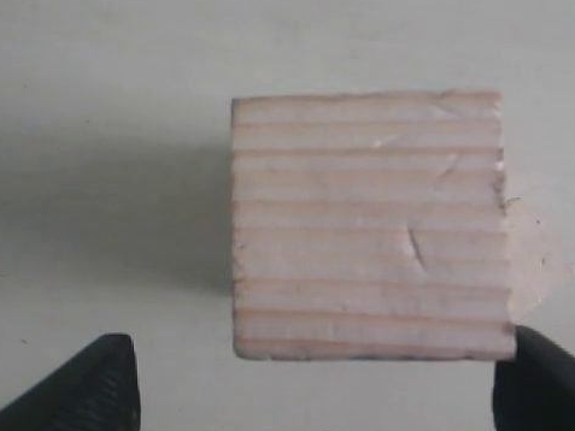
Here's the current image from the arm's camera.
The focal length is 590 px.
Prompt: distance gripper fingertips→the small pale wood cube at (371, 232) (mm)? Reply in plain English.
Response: From the fingertips, the distance to the small pale wood cube at (371, 232) comes to 38mm.

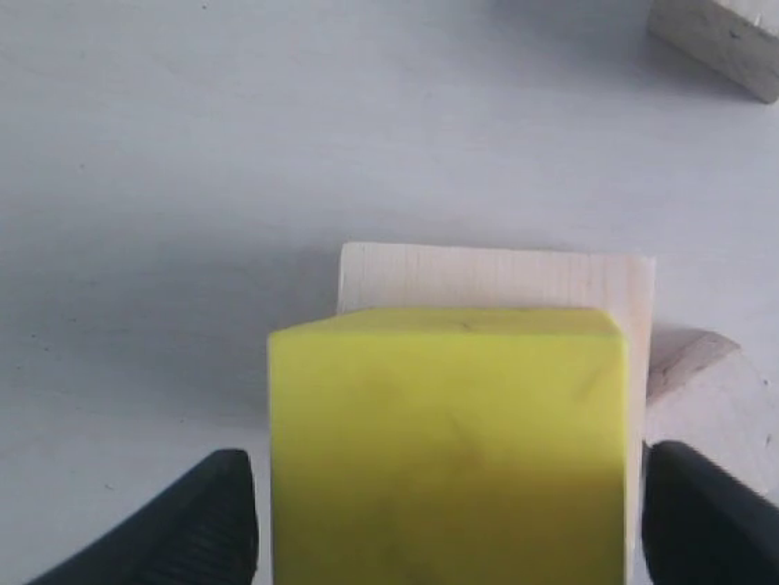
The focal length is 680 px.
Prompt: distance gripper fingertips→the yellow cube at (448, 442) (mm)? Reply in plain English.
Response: From the fingertips, the distance to the yellow cube at (448, 442) comes to 14mm.

